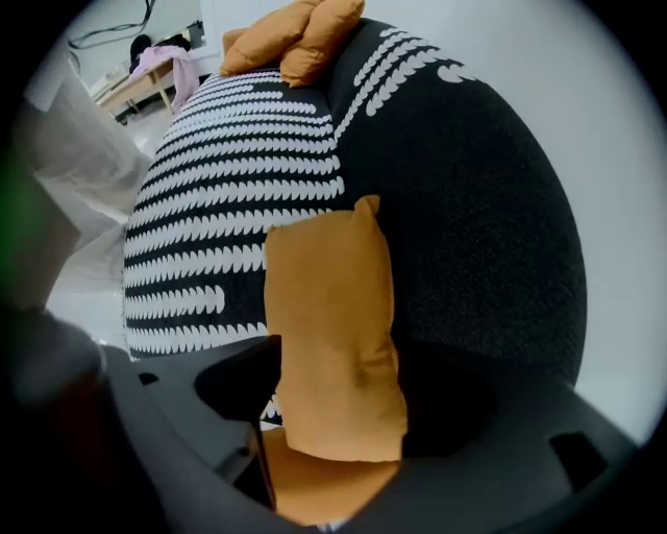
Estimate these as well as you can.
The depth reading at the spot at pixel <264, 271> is 246 mm.
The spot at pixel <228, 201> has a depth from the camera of 246 mm.
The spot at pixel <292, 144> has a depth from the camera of 291 mm.
